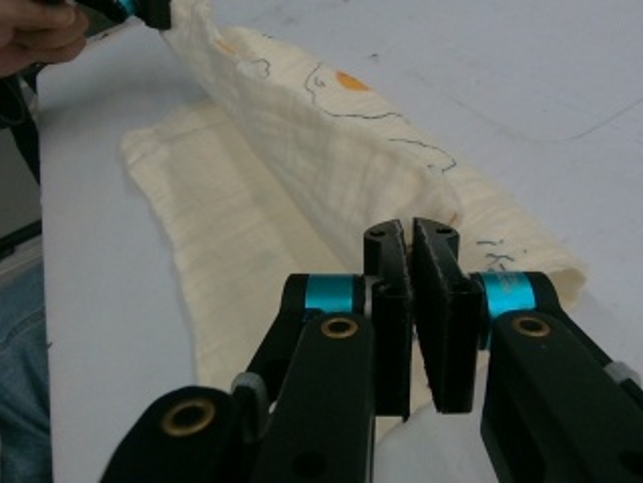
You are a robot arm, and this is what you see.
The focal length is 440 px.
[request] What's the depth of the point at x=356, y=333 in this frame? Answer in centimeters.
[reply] About 6.7 centimeters
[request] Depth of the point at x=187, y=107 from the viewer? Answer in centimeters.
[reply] About 35.1 centimeters
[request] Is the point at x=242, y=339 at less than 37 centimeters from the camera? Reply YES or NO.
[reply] YES
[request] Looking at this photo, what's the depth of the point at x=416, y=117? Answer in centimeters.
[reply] About 25.9 centimeters
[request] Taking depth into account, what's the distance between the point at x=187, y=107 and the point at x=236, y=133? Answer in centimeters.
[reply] About 7.1 centimeters
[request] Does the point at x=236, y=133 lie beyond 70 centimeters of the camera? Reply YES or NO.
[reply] NO
